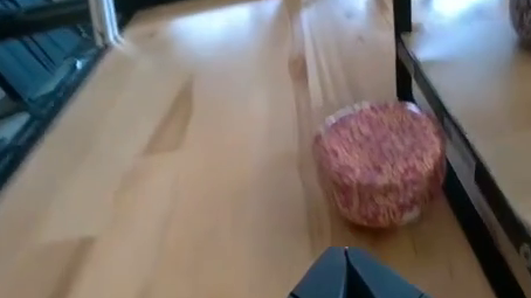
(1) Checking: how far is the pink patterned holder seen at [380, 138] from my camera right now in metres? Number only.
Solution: 0.181
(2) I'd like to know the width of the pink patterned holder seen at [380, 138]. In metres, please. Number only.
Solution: 0.057
